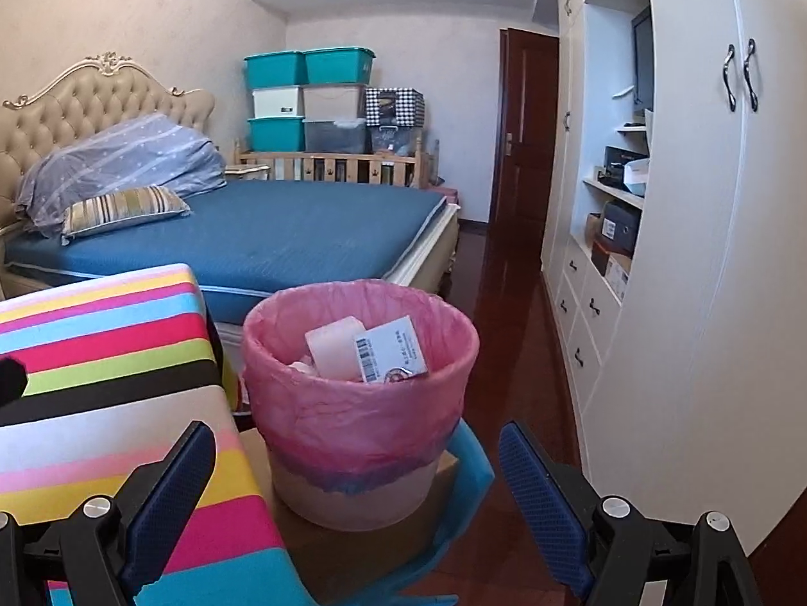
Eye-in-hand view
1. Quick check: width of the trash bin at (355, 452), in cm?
20
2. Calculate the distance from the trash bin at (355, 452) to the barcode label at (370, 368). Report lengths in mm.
69
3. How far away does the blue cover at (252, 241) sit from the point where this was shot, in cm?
117
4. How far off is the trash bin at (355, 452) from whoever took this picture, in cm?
30
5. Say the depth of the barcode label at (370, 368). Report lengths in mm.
310
